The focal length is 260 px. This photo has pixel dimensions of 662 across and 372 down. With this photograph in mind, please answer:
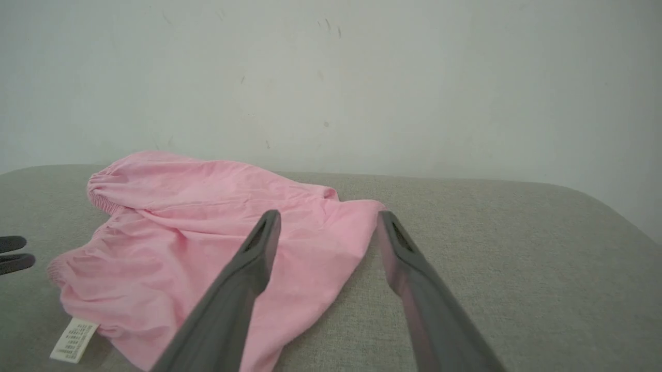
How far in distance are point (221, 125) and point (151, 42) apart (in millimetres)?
183

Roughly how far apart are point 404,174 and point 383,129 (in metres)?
0.11

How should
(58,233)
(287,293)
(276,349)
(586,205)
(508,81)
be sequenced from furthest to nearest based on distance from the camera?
(508,81) > (586,205) > (58,233) > (287,293) > (276,349)

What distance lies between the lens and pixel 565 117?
0.42 metres

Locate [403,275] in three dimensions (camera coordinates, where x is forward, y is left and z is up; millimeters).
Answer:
(79, -23, -28)

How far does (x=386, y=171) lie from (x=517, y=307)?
1.177 ft

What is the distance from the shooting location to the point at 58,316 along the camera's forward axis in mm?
185

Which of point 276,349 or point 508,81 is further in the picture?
point 508,81

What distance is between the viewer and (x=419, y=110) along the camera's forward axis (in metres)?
0.45

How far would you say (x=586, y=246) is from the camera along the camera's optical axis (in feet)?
0.85

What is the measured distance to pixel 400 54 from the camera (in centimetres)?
40.9

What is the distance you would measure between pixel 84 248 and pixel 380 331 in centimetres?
25.7

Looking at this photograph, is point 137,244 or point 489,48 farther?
point 489,48

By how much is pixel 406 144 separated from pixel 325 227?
31.1 cm

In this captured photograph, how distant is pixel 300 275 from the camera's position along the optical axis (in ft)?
0.65

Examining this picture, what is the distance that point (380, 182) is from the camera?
37.5 cm

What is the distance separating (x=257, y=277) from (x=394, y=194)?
28.5 cm

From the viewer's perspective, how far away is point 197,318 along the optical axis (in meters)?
0.06

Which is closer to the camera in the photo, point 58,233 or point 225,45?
point 58,233

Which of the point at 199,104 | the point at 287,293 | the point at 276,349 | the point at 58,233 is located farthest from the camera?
the point at 199,104

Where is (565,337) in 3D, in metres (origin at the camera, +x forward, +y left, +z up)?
(0.173, -0.170, -0.108)

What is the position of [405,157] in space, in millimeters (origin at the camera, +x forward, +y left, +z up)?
(508, -153, 56)

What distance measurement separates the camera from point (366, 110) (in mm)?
467
